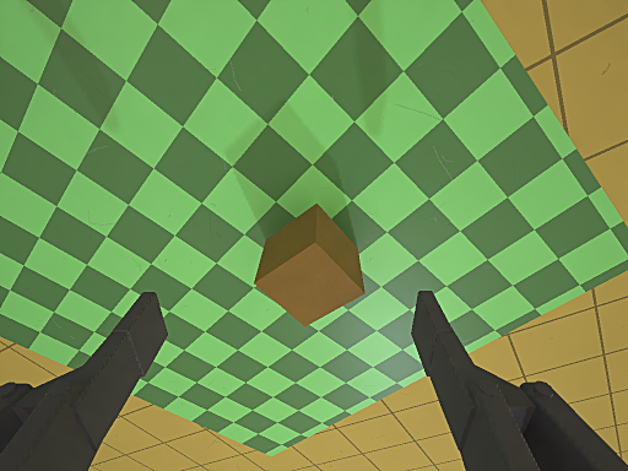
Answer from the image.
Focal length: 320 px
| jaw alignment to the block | 10mm to the right; 14mm up |
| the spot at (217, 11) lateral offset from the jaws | 26mm to the left |
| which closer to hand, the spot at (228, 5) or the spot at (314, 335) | The spot at (314, 335) |
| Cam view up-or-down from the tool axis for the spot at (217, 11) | Up |
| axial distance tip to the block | 14mm |
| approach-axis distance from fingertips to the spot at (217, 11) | 42mm |
